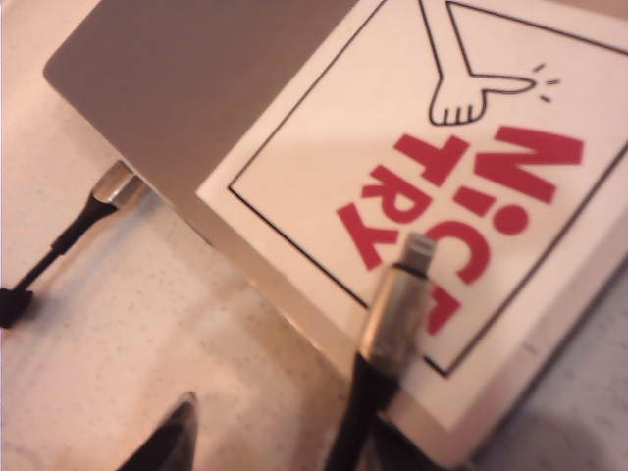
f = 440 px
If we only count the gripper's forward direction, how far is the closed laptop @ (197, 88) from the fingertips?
Roughly 8.8 cm ahead of the tips.
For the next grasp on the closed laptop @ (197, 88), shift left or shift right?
Left for the closed laptop @ (197, 88).
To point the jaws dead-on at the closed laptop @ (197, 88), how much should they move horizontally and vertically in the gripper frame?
Move the gripper 3.3 cm left and 5.0 cm up.
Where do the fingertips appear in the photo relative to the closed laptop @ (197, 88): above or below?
In the photo, the fingertips are below the closed laptop @ (197, 88).
